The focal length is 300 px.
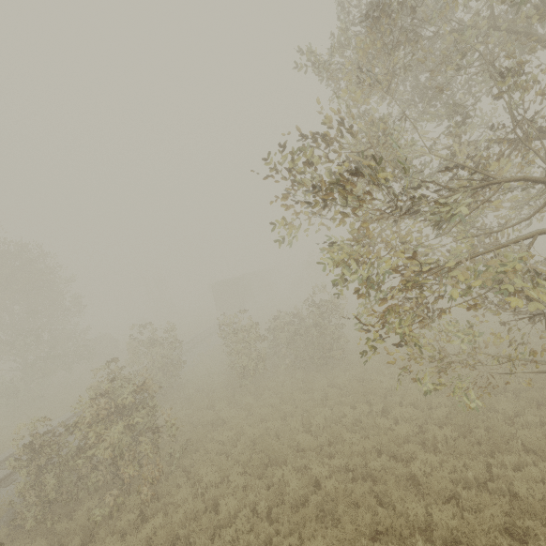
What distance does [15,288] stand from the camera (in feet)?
68.1

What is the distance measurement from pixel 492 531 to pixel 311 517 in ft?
12.6

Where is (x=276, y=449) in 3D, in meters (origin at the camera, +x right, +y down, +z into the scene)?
(0.13, 6.07, 10.37)

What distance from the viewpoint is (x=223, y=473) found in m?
9.84

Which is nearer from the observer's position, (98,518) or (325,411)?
(98,518)

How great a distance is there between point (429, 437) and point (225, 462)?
654 centimetres

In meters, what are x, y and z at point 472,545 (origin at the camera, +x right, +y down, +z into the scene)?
(4.13, 5.64, 6.14)

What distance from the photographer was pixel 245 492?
868cm

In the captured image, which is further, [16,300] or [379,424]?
[16,300]

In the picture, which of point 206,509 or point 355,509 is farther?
point 206,509

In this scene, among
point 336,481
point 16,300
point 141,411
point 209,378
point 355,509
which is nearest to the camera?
point 355,509

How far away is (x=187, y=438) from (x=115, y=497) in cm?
332

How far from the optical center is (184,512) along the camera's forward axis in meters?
8.90

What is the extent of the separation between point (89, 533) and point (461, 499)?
10.1m

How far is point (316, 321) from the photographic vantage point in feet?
53.9

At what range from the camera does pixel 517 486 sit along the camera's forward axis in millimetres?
6774

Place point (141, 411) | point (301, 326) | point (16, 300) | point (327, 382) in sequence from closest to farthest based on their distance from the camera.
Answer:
1. point (141, 411)
2. point (327, 382)
3. point (301, 326)
4. point (16, 300)

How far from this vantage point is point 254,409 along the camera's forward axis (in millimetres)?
13905

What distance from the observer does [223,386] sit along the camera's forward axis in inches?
695

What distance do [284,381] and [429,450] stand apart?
26.8 feet

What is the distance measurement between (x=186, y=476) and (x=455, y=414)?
9511 mm

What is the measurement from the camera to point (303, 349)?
17.5 meters
